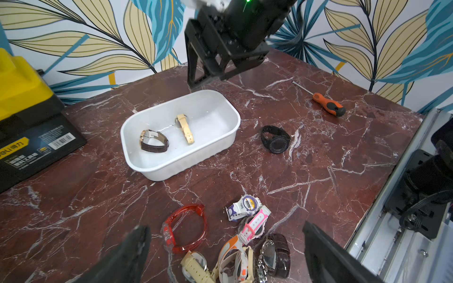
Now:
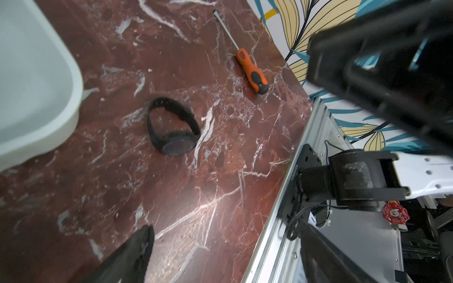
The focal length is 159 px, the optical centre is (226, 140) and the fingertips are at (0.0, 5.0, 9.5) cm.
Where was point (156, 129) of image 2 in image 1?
[266, 137]
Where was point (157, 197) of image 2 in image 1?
[269, 173]
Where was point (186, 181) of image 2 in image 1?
[286, 167]
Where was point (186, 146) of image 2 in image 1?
[283, 145]
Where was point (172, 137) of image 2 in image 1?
[274, 138]
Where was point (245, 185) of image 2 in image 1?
[336, 177]
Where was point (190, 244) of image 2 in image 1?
[292, 203]
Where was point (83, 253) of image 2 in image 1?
[239, 189]
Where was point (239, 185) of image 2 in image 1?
[329, 176]
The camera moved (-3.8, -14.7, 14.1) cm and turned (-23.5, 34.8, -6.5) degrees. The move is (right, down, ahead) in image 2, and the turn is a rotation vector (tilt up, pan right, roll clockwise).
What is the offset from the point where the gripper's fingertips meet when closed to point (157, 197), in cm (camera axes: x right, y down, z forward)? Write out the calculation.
Match in image 1: (269, 173)
Lens distortion: small
Corrected for the turn = (269, 173) rotated by (23.5, -34.8, 6.5) degrees = (168, 104)
Disparity in y = 104 − 197 = -93 px
Pixels from centre = 104 − 140 = -36 px
Depth = (focal length × move down − pixels from centre × move ahead) ÷ disparity = (159 × (-14.7) − (-36) × 14.1) ÷ (-93) = (-2337.3 − (-507.6)) ÷ (-93) = -1829.7 ÷ (-93) = 19.7 cm
Right of the camera ≈ -8.6 cm
Down from the camera ≈ 6.5 cm
From the fingertips = (right, down, depth) − fingertips = (-8.6, 6.5, 19.7) − (0.0, 5.0, 9.5) = (-8.6, 1.5, 10.2) cm
Would the fingertips close on that exact spot? no
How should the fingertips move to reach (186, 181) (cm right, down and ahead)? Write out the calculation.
Match in image 1: (286, 167)
Lens distortion: small
Corrected for the turn = (286, 167) rotated by (23.5, -34.8, 6.5) degrees = (185, 100)
Disparity in y = 100 − 181 = -81 px
Pixels from centre = 100 − 140 = -40 px
Depth = (focal length × move down − pixels from centre × move ahead) ÷ disparity = (159 × (-14.7) − (-40) × 14.1) ÷ (-81) = (-2337.3 − (-564)) ÷ (-81) = -1773.3 ÷ (-81) = 21.9 cm
Right of the camera ≈ -5.4 cm
Down from the camera ≈ 5.2 cm
From the fingertips = (right, down, depth) − fingertips = (-5.4, 5.2, 21.9) − (0.0, 5.0, 9.5) = (-5.4, 0.2, 12.4) cm
Would the fingertips close on that exact spot? no
